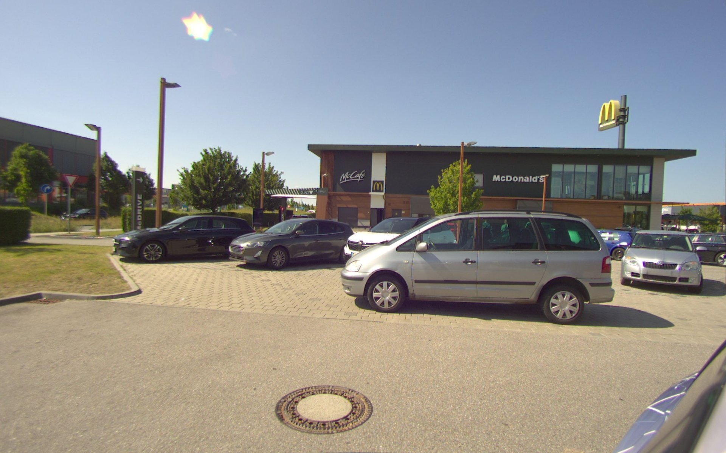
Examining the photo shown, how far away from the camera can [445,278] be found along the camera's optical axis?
615 centimetres

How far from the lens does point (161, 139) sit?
1347 cm

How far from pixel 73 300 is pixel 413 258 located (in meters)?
5.73

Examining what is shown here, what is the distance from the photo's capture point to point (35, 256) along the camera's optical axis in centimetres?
1128

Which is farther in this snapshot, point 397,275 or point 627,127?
point 627,127

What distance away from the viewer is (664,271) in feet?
30.0

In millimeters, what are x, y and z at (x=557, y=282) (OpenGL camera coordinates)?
(3206, -938, -6029)

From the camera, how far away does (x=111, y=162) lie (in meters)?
57.5

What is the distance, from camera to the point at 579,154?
41.1 m

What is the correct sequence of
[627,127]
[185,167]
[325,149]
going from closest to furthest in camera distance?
1. [185,167]
2. [325,149]
3. [627,127]

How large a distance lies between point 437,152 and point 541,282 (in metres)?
38.6

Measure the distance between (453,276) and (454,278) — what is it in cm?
3

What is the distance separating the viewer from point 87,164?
61735mm

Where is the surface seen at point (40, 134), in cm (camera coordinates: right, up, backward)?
(-4539, 1205, -5361)

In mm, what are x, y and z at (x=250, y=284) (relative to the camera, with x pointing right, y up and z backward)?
(-2313, -1301, -8094)

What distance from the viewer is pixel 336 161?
44.6 metres

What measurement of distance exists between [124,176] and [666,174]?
72606 mm

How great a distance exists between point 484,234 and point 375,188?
38.1m

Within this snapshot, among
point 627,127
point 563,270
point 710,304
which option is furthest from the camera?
point 627,127

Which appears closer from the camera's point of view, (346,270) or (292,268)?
(346,270)

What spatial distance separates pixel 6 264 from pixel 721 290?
17.8m

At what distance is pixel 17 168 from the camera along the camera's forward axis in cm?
4342

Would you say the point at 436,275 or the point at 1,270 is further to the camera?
the point at 1,270
